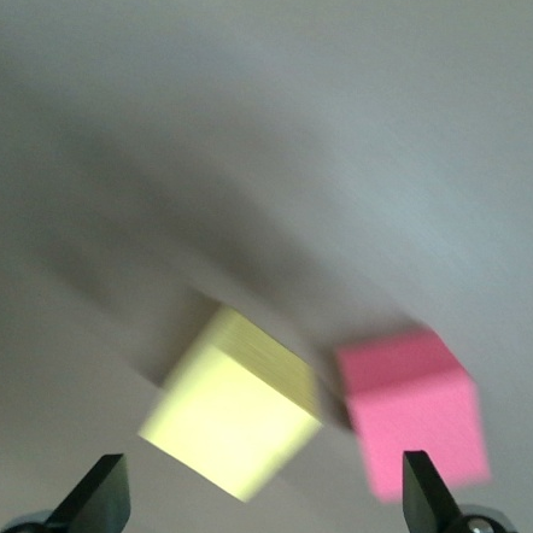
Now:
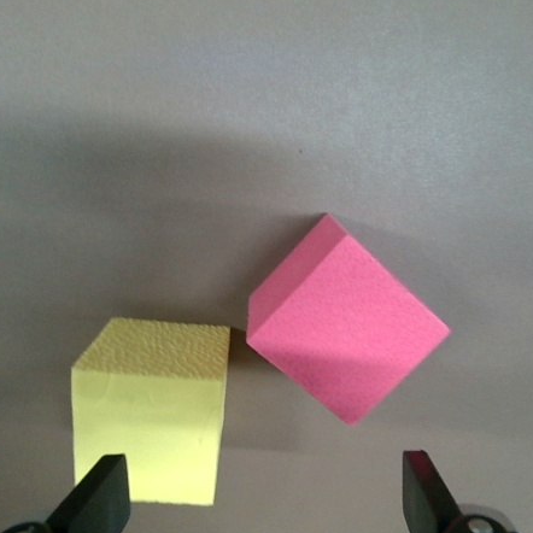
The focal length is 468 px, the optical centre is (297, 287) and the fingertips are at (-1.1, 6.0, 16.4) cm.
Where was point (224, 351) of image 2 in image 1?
[315, 393]
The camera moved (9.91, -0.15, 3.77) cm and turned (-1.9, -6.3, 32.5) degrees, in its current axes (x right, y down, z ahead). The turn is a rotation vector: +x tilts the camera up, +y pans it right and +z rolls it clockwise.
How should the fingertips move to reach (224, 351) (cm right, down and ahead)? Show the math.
Match in image 1: (315, 393)
Lens distortion: small
With the camera's turn undone = (315, 393) rotated by (1.9, 6.3, -32.5) degrees = (415, 338)
Shift in x = 415 - 224 = 191 px
Pixels from centre = 415 - 297 = 118 px
Depth = (focal length * move right - pixels from centre * move ahead) / shift = (468 * 9.91 - 118 * 3.77) / 191 = (4637.88 - 444.86) / 191 = 4193.02 / 191 = 22.0 cm
Right of the camera = (x - centre x) * depth / focal length = (224 - 297) * 22.0 / 468 = -3.4 cm
Down from the camera = (y - centre y) * depth / focal length = (351 - 287) * 22.0 / 468 = 3.0 cm
Offset = (right, down, depth) - fingertips = (-3.4, 3.0, 22.0) - (-1.1, 6.0, 16.4) = (-2.3, -3.0, 5.6) cm
If I closed now, would that point be between the fingertips? no
